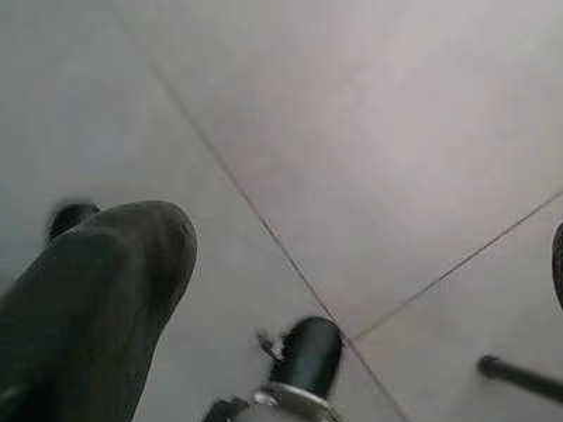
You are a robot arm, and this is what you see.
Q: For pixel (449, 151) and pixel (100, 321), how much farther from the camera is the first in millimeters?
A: 539 millimetres farther.
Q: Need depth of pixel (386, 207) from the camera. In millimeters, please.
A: I'd say 621 millimetres.
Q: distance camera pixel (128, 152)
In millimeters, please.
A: Looks like 662 millimetres.
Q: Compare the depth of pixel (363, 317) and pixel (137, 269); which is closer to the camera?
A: The nearer one is pixel (137, 269).
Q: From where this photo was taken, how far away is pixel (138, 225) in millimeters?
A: I'd estimate 85 millimetres.
